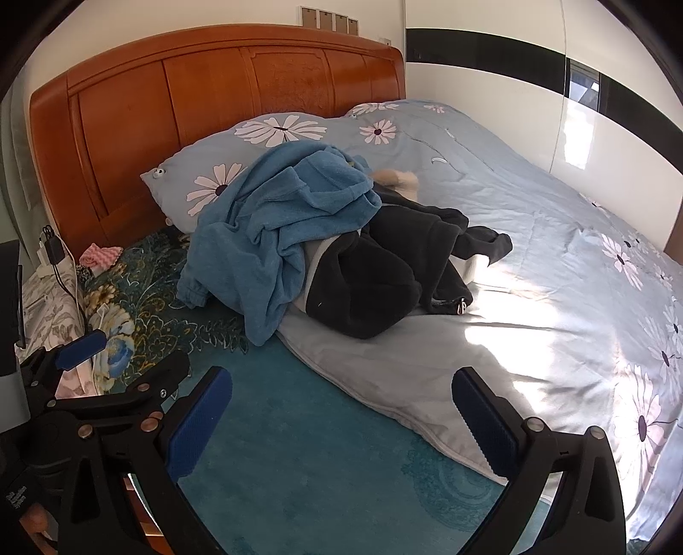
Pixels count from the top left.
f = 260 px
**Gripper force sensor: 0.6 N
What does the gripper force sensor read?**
The gripper force sensor reads 0.6 N.

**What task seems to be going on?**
Tidying up clothes on a bed.

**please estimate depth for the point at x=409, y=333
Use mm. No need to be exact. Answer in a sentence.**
Looking through the camera, the point at x=409, y=333 is about 326 mm away.

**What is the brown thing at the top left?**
It is a wooden headboard.

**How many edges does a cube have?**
A cube has 12 edges.

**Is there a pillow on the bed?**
Yes, there is a pillow on the bed.

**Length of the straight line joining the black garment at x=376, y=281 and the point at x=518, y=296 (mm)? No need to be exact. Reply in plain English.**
Straight-line distance, the black garment at x=376, y=281 to the point at x=518, y=296: 258 mm.

